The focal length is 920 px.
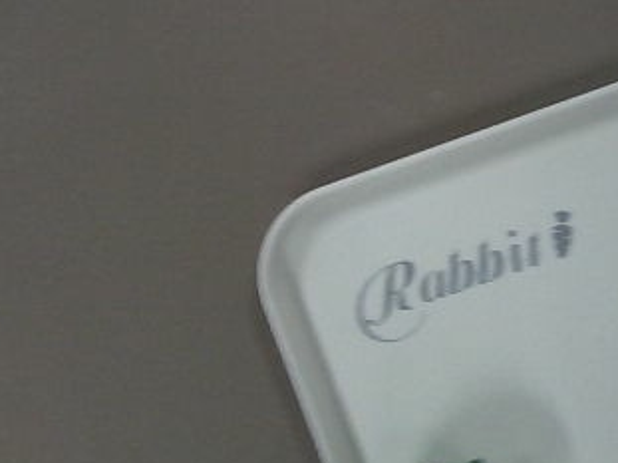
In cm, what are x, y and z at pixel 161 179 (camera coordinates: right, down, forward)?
(-5.6, -2.0, 35.5)

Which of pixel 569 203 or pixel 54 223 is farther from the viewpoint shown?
pixel 54 223

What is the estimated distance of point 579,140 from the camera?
1.088 feet

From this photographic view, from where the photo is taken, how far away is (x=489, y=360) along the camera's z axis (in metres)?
0.340

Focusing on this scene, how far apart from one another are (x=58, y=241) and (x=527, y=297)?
0.180 metres

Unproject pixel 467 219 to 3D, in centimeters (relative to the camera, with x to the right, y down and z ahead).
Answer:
(5.9, -0.4, 33.8)

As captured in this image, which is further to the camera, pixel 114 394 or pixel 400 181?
pixel 114 394

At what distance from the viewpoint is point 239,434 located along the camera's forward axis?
35.7 cm

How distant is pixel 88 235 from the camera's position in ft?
1.183

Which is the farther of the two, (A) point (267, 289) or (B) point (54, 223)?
(B) point (54, 223)

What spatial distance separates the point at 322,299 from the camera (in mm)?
348

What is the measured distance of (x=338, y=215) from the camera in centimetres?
34.4

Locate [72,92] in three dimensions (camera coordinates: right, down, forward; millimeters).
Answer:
(-91, -54, 358)

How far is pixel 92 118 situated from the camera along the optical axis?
14.07 inches

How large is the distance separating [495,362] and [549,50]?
11.6 centimetres

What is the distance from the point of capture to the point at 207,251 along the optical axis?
35.4cm

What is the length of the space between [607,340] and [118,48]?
0.698 feet

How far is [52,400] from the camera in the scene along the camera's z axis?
0.367 m

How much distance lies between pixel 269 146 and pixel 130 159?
5.4 cm

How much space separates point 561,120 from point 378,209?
7.4 centimetres

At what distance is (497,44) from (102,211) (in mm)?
162
